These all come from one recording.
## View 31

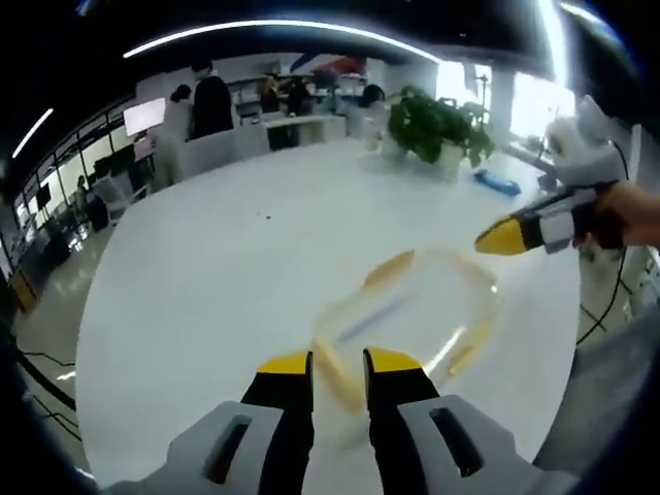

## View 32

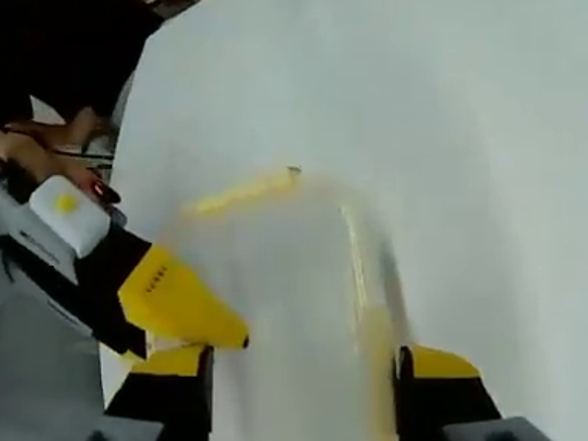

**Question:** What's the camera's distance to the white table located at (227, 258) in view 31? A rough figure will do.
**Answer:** Estimated at 331 mm.

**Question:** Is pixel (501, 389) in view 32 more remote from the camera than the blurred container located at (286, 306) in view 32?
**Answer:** No.

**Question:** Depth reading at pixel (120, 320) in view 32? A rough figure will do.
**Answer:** Maybe 144 mm.

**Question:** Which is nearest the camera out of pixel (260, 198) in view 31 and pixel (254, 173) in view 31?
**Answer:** Going with pixel (260, 198) in view 31.

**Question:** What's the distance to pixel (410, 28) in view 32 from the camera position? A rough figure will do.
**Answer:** Depth: 219 mm.

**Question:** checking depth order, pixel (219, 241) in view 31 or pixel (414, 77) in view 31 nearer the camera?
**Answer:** The closer one is pixel (219, 241) in view 31.

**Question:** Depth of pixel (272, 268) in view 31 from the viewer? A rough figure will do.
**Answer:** 310 mm from the camera.

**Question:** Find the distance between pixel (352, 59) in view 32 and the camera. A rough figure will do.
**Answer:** Roughly 234 mm.

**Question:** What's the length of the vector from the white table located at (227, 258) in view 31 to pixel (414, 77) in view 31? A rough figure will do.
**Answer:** Somewhere around 5710 mm.

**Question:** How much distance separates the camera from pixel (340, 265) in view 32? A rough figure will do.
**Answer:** About 190 mm.

